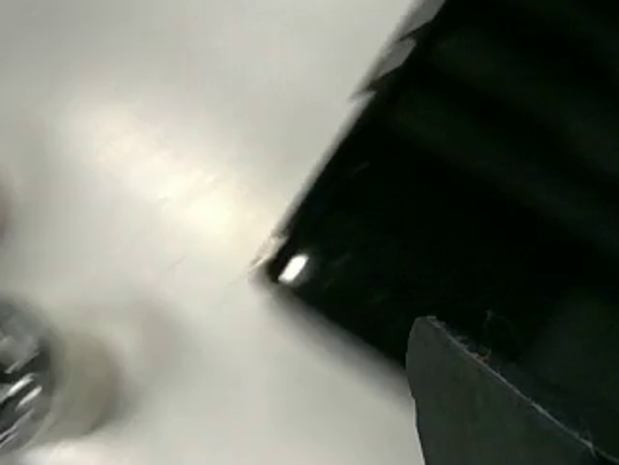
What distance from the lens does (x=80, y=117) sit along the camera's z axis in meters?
0.371

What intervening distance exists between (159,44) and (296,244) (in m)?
0.128

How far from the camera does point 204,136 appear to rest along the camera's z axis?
37.0 centimetres

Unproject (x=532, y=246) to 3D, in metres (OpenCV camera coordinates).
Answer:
(0.100, 0.007, 0.356)

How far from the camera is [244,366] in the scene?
0.350 meters

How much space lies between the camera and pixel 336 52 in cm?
37.7

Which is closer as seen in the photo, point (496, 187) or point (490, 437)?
point (490, 437)

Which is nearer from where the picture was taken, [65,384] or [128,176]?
[65,384]

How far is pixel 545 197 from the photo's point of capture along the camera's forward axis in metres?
0.340

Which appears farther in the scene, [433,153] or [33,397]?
[433,153]

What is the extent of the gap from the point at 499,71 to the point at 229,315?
16.5 centimetres

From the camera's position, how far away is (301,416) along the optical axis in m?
0.347

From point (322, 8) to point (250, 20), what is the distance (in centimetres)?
3.7

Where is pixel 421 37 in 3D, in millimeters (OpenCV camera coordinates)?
(49, -87, 345)

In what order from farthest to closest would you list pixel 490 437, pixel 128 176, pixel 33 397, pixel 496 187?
pixel 128 176 → pixel 496 187 → pixel 33 397 → pixel 490 437

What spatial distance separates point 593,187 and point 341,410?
14.8cm

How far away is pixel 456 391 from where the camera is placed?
12.3cm

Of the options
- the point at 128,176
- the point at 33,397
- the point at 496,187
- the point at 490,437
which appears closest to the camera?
the point at 490,437

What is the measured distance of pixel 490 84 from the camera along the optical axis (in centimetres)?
34.5

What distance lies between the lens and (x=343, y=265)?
35.0cm

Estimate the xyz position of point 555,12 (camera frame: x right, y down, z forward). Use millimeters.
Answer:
(109, -99, 352)

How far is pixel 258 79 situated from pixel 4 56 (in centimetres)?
13.4

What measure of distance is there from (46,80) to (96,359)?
149 mm
